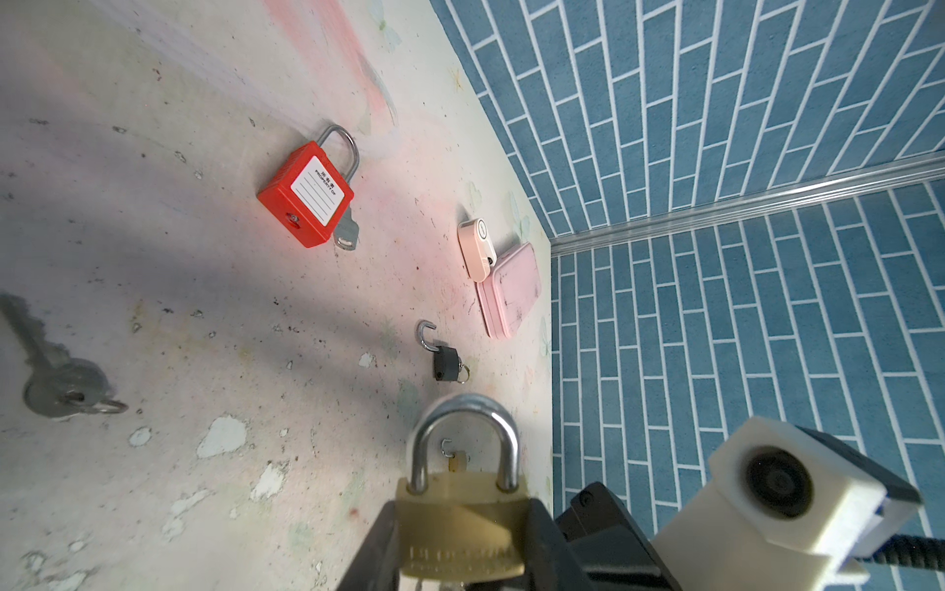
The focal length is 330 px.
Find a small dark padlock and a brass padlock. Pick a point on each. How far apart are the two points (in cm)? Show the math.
Small dark padlock: at (448, 364), depth ≈ 32.8 cm
Brass padlock: at (460, 511), depth ≈ 8.3 cm
Offset across the image ≈ 1.3 cm
Depth offset = 32.8 - 8.3 = 24.5 cm
Straight-line distance = sqrt(offset across the image^2 + depth offset^2) = sqrt(1.3^2 + 24.5^2) = 24.5 cm
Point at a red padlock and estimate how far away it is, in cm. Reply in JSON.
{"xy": [306, 195], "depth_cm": 19.4}
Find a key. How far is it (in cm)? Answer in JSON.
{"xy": [67, 388], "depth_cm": 12.0}
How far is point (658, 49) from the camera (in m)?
0.441
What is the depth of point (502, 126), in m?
0.566
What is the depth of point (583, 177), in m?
0.658
